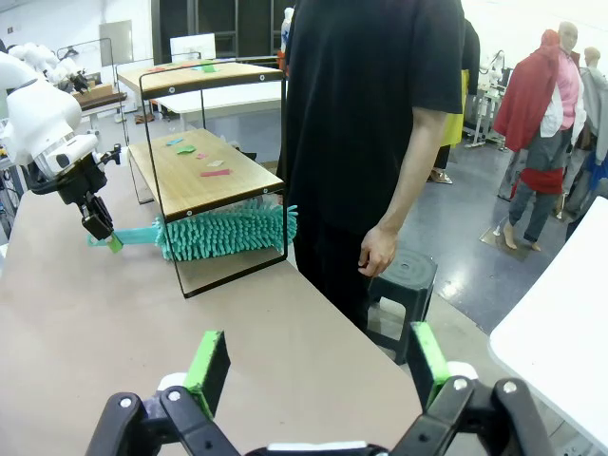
Depth of point 492,195 from the viewer? Roughly is fine. Tell me briefly.
The depth of point 492,195 is 2.89 m.

Give me the depth of the person near 370,124. Roughly is fine. Tell me briefly.
The person near 370,124 appears at a camera distance of 0.62 m.

how far point 253,130 from the person near 370,124
Roughly is fine. Tell me briefly.
The direct distance between point 253,130 and the person near 370,124 works out to 3.16 m.

From where this photo was taken, how far away is point 400,17? Roughly is fine. Tell me briefly.
The range from the camera to point 400,17 is 0.49 m.

How far do you reckon point 505,162 is from point 63,266? Roughly is fine. Tell me briefly.
As the crow flies, point 505,162 to point 63,266 is 4.52 m.

How much is the distance from point 492,195 to point 55,442? Roughly is fine. Tell me briefly.
From point 492,195 to point 55,442 it is 3.40 m.

Give the 3D distance separating point 243,385 and point 400,17. Roughly is fine. Tell me briefly.
Measured in 3D, the distance from point 243,385 to point 400,17 is 0.63 m.

